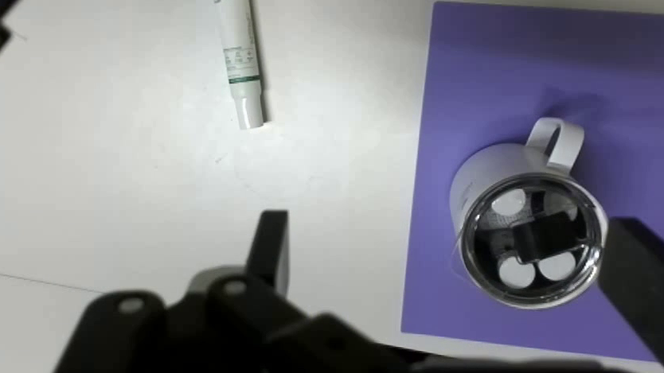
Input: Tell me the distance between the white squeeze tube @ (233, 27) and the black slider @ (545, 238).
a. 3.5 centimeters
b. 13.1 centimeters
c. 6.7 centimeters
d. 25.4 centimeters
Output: d
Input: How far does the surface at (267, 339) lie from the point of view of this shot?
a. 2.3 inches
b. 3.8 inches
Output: b
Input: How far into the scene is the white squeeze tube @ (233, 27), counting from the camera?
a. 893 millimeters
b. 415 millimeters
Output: b
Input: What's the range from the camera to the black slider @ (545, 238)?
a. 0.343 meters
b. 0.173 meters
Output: a
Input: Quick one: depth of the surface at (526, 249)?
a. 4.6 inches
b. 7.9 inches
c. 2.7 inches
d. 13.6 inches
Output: d
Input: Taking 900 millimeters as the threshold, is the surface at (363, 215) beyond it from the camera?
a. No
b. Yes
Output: a
